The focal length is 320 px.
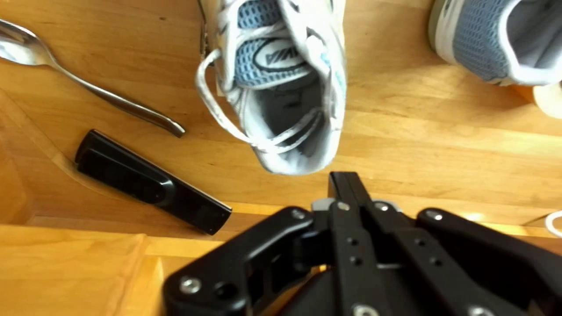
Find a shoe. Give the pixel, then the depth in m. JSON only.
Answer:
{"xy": [276, 66], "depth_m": 0.174}

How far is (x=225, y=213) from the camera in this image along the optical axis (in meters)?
0.417

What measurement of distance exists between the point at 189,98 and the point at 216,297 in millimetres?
298

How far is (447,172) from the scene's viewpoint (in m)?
0.426

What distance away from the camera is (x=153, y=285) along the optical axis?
0.220m

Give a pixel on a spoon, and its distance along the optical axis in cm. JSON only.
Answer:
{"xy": [94, 88], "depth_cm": 33.2}

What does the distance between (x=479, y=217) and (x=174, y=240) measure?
441 millimetres

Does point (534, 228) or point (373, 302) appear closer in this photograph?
point (373, 302)

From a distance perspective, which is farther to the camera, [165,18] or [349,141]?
[349,141]

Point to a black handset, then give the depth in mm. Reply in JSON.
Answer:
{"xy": [151, 183], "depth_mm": 387}

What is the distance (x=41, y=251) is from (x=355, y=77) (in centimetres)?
30.9

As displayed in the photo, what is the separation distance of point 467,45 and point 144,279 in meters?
0.304

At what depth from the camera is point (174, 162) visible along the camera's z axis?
0.402 metres

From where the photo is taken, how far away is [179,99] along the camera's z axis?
0.351 metres

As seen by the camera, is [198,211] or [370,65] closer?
[370,65]

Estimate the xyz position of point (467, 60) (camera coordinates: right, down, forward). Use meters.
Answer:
(0.154, -0.083, 0.269)

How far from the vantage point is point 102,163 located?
367 millimetres

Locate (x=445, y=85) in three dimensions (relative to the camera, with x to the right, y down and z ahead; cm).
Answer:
(17.6, -8.0, 34.9)

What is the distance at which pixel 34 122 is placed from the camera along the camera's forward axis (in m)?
0.363

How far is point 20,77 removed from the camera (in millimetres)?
331
